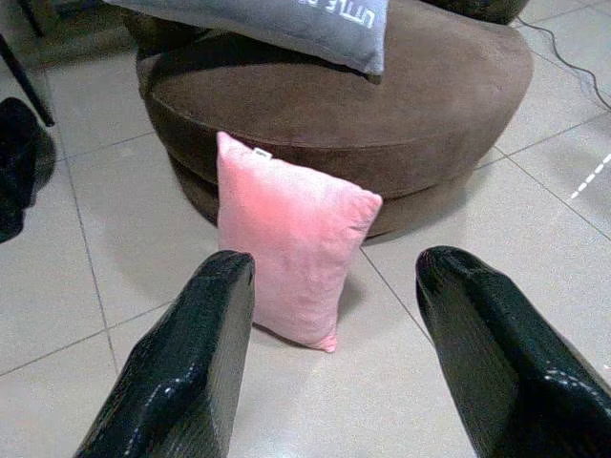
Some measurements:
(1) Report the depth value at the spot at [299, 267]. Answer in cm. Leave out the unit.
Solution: 59.9
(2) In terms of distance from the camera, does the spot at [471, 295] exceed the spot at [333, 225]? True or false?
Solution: false
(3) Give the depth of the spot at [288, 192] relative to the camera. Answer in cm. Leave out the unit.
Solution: 56.0
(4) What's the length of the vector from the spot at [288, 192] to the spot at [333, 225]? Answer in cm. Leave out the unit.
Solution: 8.1
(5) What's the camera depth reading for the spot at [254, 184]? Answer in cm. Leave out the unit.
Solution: 57.4
